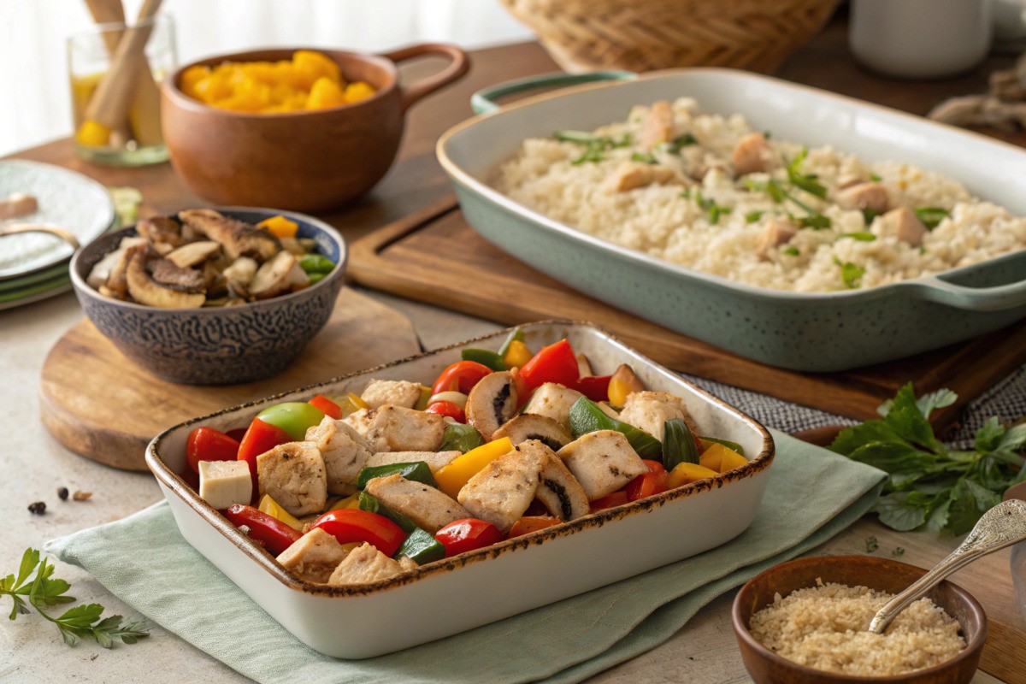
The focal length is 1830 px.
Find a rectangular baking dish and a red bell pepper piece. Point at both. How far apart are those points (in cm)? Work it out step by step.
Rectangular baking dish: at (484, 567), depth ≈ 73.9 cm
Red bell pepper piece: at (362, 529), depth ≈ 75.4 cm
Difference in the image plane ≈ 5.2 cm
Depth difference = 75.4 − 73.9 = 1.5 cm
Straight-line distance = √(difference in the image plane² + depth difference²) = √(5.2² + 1.5²) = 5.4 cm
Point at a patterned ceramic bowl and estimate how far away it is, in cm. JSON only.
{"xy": [221, 327], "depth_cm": 94.3}
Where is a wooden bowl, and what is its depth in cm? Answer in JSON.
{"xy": [298, 139], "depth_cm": 117.5}
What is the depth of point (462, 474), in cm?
79.8
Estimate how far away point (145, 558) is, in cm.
81.9
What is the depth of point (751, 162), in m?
1.152
